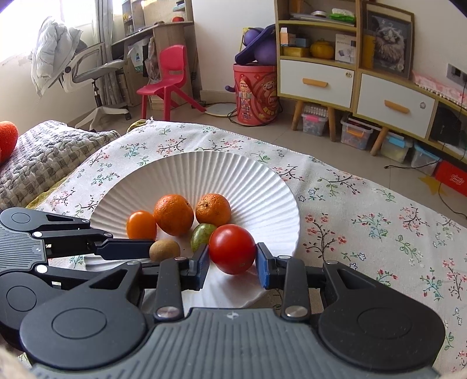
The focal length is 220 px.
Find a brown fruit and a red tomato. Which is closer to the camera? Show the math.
Brown fruit: at (164, 249), depth ~ 16.6 cm
Red tomato: at (232, 248), depth ~ 13.2 cm
Compare the depths: 13.2 < 16.6
Closer to the camera: red tomato
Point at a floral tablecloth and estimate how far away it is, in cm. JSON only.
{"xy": [365, 227], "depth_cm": 21.9}
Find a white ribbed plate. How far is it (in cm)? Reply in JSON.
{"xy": [219, 172], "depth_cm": 25.8}
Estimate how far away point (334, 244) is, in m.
0.21
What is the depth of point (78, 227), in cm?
14.7
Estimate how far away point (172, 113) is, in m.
1.43
